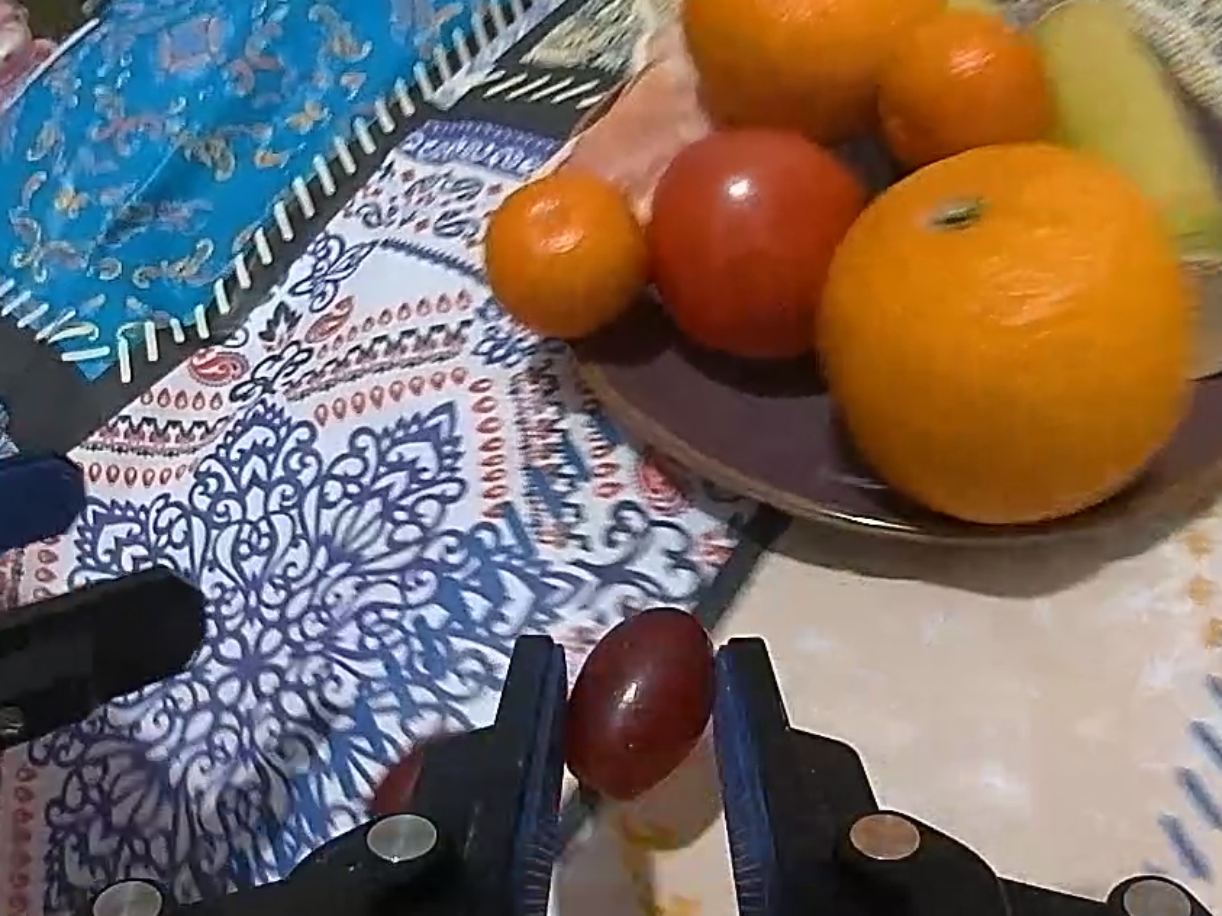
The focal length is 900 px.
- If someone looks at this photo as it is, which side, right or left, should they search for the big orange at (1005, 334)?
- Right
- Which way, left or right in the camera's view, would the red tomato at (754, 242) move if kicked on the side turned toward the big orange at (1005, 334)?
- Left
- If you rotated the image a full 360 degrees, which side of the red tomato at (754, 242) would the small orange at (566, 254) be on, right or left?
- Left
